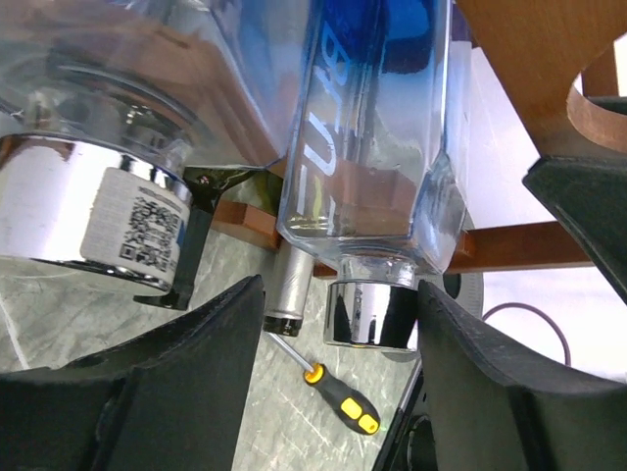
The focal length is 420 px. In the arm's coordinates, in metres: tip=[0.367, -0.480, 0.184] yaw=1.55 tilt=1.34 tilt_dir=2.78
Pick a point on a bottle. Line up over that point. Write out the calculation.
Bottle: pixel (373, 211)
Spot straight below the gripper: (339, 287)
Offset right in the picture ≈ -0.010 m (as if seen from straight overhead; perspective puts the point's pixel right of the landing spot)
Offset up in the picture ≈ 0.022 m
Picture right, in the arm's axes = (cos(yaw), sin(yaw)) = (cos(1.55), sin(1.55)) = (0.021, 1.000)
Picture up, in the arm's axes = (-sin(yaw), cos(yaw)) = (-1.000, 0.021)
Move = offset right × picture right + offset up × picture up = -0.010 × (0.021, 1.000) + 0.022 × (-1.000, 0.021) = (-0.022, -0.010) m
Goal = tip + move = (0.367, -0.480) + (-0.022, -0.010) = (0.345, -0.490) m
Distance to move = √((-0.022)² + (-0.010)²) = 0.024 m
Lined up already (within 0.02 m)? 0.024 ≥ 0.02, so no
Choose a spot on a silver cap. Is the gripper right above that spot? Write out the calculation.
Silver cap: pixel (370, 308)
Spot straight below the gripper: (339, 287)
Offset right in the picture ≈ -0.002 m
Offset up in the picture ≈ -0.008 m
Picture right, in the arm's axes = (cos(yaw), sin(yaw)) = (cos(1.55), sin(1.55)) = (0.021, 1.000)
Picture up, in the arm's axes = (-sin(yaw), cos(yaw)) = (-1.000, 0.021)
Move = offset right × picture right + offset up × picture up = -0.002 × (0.021, 1.000) + (-0.008) × (-1.000, 0.021) = (0.008, -0.002) m
Goal = tip + move = (0.367, -0.480) + (0.008, -0.002) = (0.375, -0.482) m
Distance to move = √(0.008² + (-0.002)²) = 0.008 m
Lined up (within 0.02 m)? 0.008 < 0.02, so yes
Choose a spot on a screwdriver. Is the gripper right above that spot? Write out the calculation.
Screwdriver: pixel (350, 404)
Spot straight below the gripper: (339, 287)
Offset right in the picture ≈ 0.205 m
Offset up in the picture ≈ -0.065 m
Picture right, in the arm's axes = (cos(yaw), sin(yaw)) = (cos(1.55), sin(1.55)) = (0.021, 1.000)
Picture up, in the arm's axes = (-sin(yaw), cos(yaw)) = (-1.000, 0.021)
Move = offset right × picture right + offset up × picture up = 0.205 × (0.021, 1.000) + (-0.065) × (-1.000, 0.021) = (0.069, 0.204) m
Goal = tip + move = (0.367, -0.480) + (0.069, 0.204) = (0.436, -0.276) m
Distance to move = √(0.069² + 0.204²) = 0.215 m
Lined up (within 0.02 m)? 0.215 ≥ 0.02, so no
